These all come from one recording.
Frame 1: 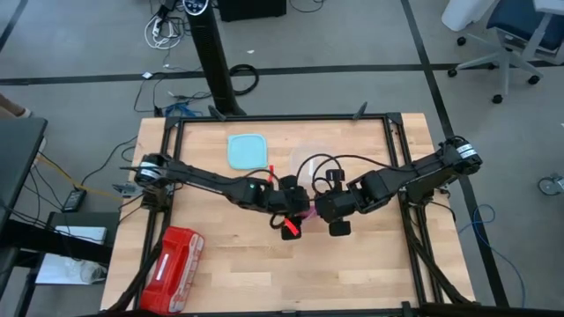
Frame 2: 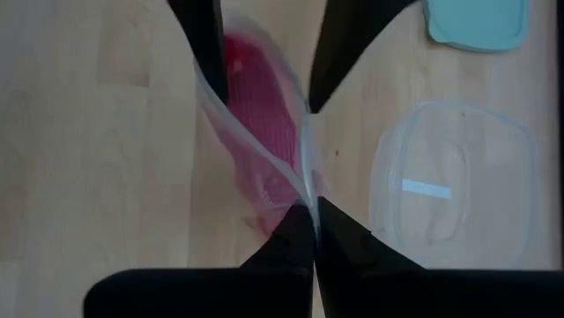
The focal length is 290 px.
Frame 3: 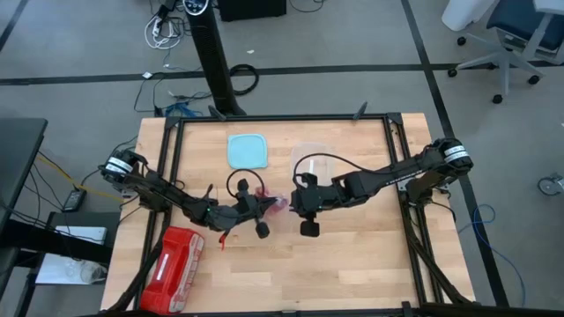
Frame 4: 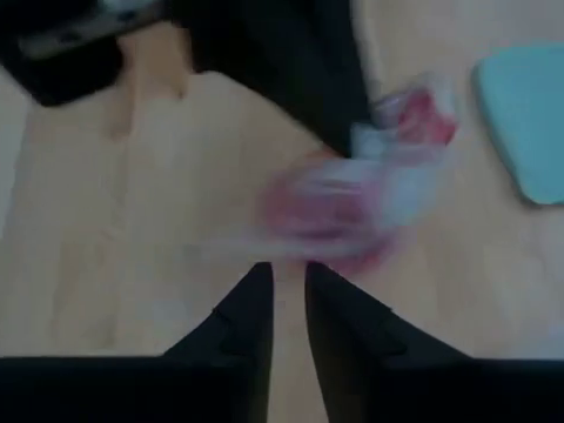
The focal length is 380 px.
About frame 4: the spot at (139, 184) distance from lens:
11.0 in
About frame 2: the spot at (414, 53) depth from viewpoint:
13.2 in
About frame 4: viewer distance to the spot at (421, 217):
11.6 in
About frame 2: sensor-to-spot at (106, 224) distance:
9.7 in
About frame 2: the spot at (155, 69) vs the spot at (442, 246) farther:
The spot at (442, 246)
